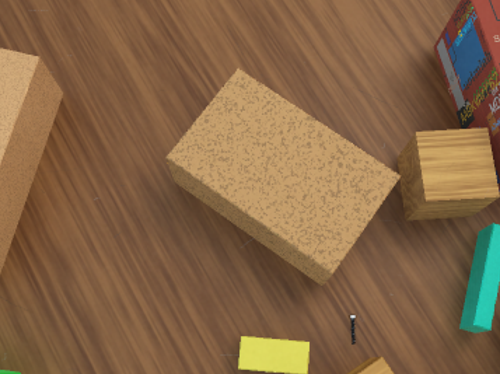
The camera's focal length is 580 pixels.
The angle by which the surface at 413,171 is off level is 90°.
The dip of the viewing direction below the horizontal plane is 72°.
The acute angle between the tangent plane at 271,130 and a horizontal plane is 0°.
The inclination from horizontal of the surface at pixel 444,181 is 0°.
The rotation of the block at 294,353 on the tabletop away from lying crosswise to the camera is 5°.
